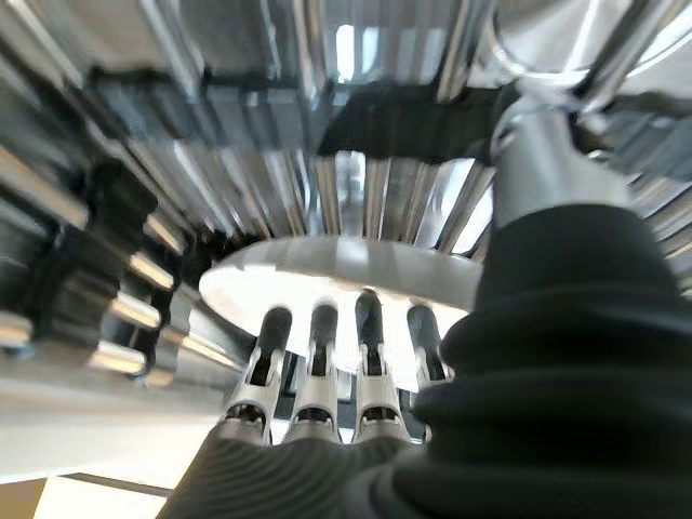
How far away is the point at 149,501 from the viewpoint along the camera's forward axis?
368mm

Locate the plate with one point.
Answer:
(323, 273)
